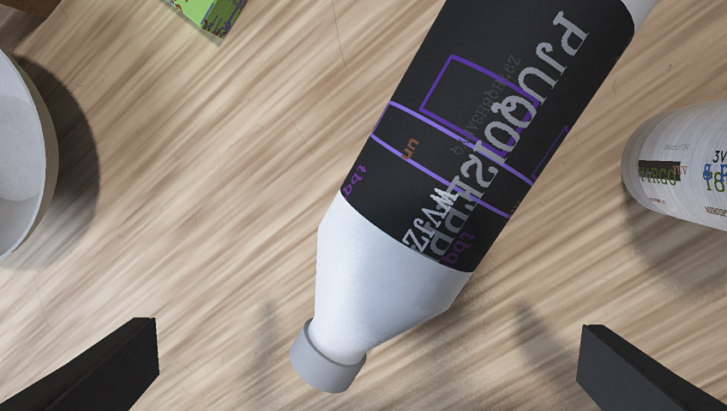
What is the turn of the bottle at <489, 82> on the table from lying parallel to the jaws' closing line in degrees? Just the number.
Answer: 61
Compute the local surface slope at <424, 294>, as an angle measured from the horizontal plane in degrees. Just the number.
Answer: 33
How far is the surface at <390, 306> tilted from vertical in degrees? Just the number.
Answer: 59
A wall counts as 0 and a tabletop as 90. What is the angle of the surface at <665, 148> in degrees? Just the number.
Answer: 0
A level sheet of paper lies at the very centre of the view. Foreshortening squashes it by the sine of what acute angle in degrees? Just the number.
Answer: 77
